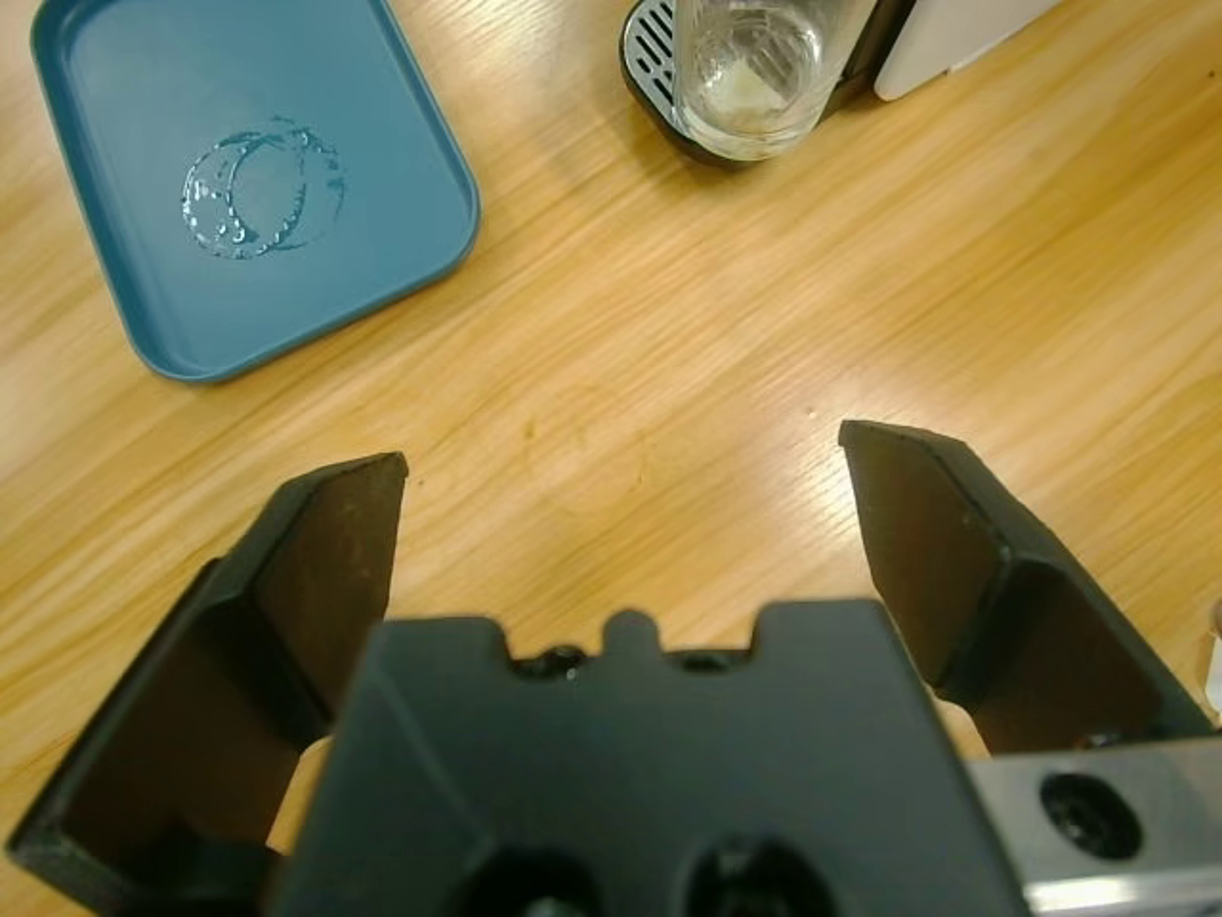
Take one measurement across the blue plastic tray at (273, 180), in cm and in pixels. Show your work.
Real size: about 17.3 cm
Edges: (82, 208), (424, 83)
Size in pixels = sqrt((424 - 82)^2 + (208 - 83)^2) = 364 px
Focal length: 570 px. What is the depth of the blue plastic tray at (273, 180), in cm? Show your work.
Depth = focal length * real size / size in pixels = 570 * 17.3 / 364 = 27.1 cm
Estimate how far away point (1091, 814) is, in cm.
4.7
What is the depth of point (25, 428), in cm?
25.8
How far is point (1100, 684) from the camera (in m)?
0.06
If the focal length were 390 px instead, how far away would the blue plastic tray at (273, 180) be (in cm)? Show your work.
Depth = focal length * real size / size in pixels = 390 * 17.3 / 364 = 18.5 cm
